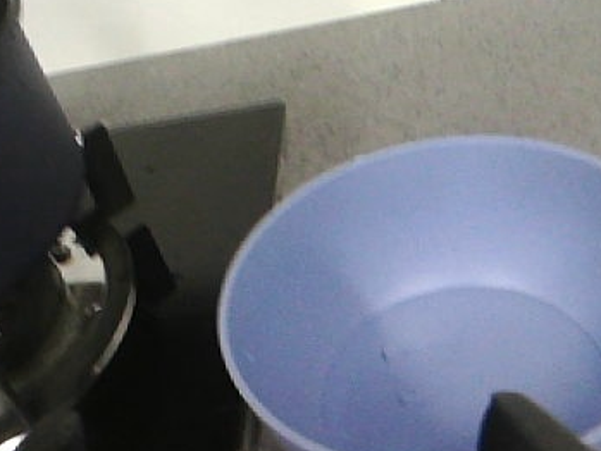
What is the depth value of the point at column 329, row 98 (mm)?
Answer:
Around 507 mm.
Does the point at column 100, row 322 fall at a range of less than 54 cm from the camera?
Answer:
Yes.
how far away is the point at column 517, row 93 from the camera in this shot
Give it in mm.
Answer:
Around 465 mm.
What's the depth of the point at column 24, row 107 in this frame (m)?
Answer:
Around 0.321 m.
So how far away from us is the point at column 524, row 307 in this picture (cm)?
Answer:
Around 32.9 cm.
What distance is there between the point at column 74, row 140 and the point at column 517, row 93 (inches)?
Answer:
Around 9.4 in.
